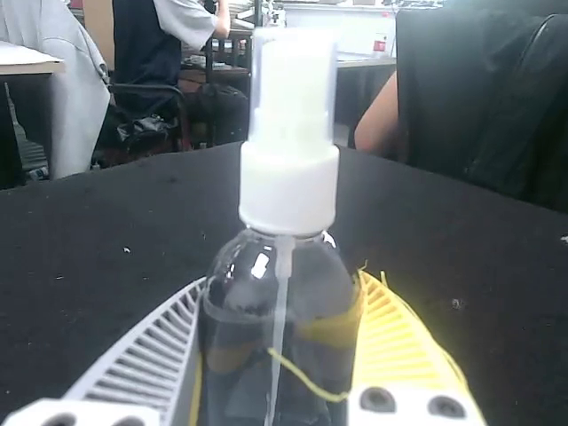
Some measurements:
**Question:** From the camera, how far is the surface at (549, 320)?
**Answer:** Its depth is about 235 millimeters.

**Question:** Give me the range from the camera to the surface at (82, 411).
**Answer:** It's roughly 71 millimeters from the lens.

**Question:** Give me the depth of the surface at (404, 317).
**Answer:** Close to 101 millimeters.

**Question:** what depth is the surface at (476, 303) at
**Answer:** Its depth is about 247 millimeters.

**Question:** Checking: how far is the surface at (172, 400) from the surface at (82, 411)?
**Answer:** I'd say 17 millimeters.

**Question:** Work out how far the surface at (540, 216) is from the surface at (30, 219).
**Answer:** About 424 millimeters.

